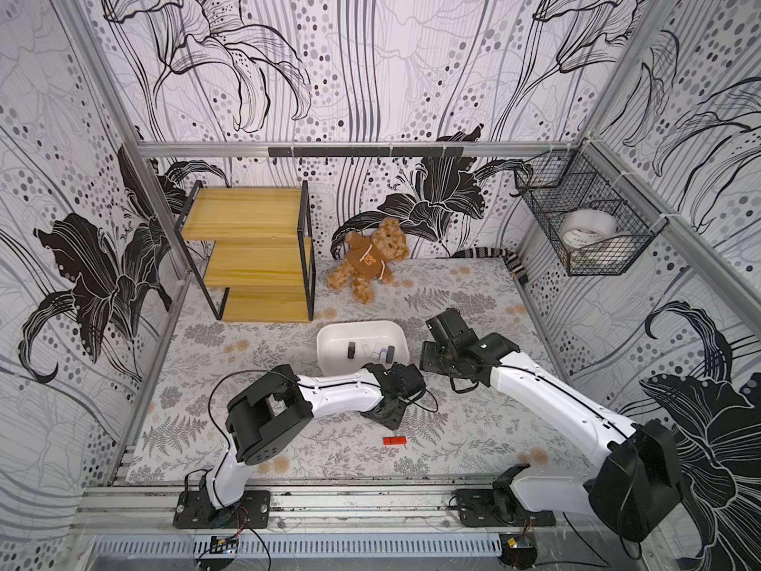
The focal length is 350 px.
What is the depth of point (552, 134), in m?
0.933
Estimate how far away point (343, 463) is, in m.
0.815
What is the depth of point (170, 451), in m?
0.841
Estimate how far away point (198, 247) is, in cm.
122.8
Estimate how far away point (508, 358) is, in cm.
56.1
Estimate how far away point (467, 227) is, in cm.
118.1
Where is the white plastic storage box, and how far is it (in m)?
(343, 345), 1.020 m
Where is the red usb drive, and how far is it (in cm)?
(401, 440), 84.4 cm
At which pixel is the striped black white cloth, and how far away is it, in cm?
(512, 260), 123.3 cm
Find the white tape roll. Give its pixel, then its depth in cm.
(580, 226), 75.1 cm
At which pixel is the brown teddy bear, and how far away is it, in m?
(369, 257), 1.120 m
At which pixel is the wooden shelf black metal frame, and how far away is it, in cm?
(254, 259), 101.5 cm
